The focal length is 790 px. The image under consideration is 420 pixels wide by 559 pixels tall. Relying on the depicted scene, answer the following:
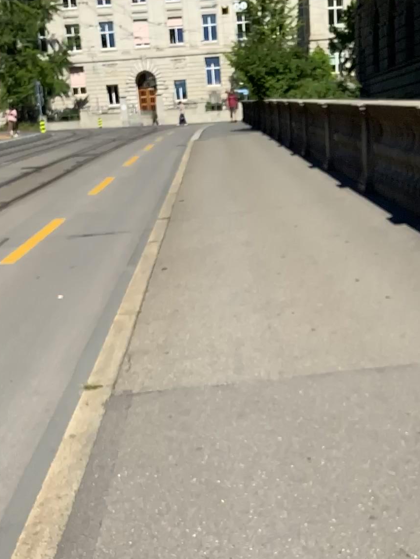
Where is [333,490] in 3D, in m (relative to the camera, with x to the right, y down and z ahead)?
(0.42, 0.72, 2.64)

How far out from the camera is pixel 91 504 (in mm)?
2722

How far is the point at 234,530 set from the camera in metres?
2.46

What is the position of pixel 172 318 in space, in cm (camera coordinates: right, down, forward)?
(-23, 24, 474)

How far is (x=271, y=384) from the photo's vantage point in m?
3.71

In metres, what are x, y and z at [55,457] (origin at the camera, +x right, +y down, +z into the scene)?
(-0.63, 0.73, 3.18)

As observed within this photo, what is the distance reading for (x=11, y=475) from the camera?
125 inches

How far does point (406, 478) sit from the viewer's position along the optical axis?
265 centimetres

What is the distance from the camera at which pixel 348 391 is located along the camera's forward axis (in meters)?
3.53

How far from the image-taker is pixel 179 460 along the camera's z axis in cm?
298

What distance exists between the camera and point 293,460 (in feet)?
9.47

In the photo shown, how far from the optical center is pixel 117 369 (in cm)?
406
